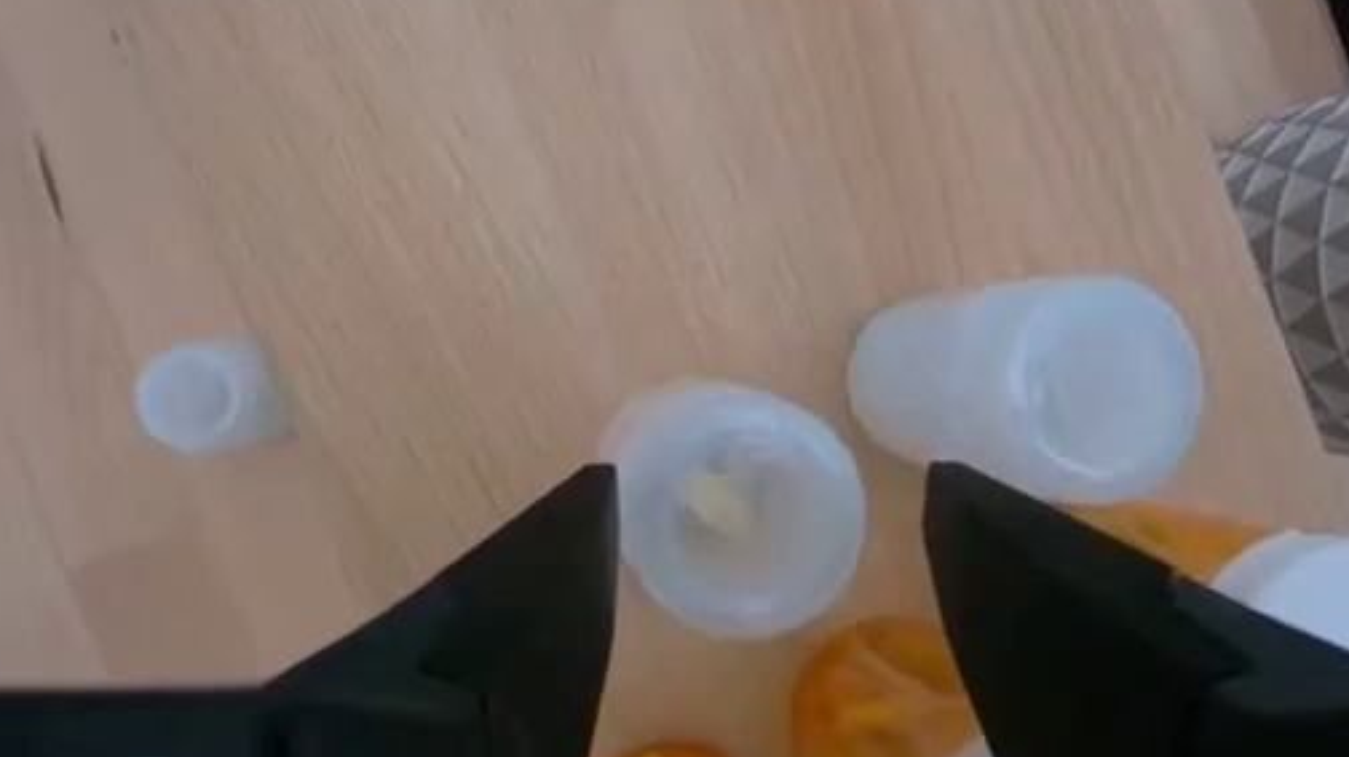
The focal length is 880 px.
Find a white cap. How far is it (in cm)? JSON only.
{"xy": [212, 405], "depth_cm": 23.6}
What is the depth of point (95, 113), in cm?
28.7
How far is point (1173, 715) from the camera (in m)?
0.062
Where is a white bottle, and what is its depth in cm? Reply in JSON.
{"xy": [1026, 378], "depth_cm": 11.5}
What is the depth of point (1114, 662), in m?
0.069
